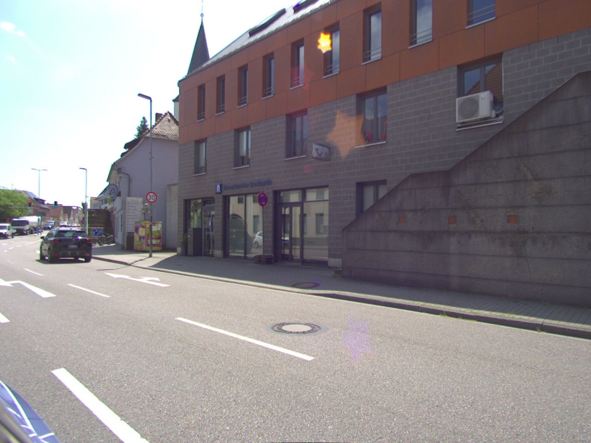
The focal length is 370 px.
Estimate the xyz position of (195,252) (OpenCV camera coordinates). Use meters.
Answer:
(-5.15, 1.57, 19.34)

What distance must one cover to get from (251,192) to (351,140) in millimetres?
5773

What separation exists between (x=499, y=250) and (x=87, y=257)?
1754cm

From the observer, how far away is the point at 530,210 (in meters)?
7.20

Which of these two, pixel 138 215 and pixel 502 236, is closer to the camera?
pixel 502 236

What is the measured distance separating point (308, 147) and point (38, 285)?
30.9 ft

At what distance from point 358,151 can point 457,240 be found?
5.31 metres

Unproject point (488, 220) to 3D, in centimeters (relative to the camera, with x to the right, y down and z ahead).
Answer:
(412, -2, 774)

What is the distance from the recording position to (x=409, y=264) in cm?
900

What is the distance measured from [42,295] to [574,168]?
1108cm

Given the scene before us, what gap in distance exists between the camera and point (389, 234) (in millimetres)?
9360

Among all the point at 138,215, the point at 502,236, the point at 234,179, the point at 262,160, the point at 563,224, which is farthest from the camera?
the point at 138,215

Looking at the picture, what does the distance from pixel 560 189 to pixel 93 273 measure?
44.4ft

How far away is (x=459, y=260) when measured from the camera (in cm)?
815

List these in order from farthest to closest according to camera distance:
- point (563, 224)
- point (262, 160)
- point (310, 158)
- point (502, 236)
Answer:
point (262, 160) → point (310, 158) → point (502, 236) → point (563, 224)

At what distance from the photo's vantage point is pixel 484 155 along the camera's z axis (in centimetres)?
783

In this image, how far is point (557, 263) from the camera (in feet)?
22.6

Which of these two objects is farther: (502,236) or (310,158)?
(310,158)

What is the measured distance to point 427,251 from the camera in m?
8.67

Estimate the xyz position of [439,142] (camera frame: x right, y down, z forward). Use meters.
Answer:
(4.19, -2.24, 10.55)

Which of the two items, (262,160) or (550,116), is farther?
(262,160)

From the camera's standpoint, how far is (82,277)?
11.6m

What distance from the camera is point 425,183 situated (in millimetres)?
8726
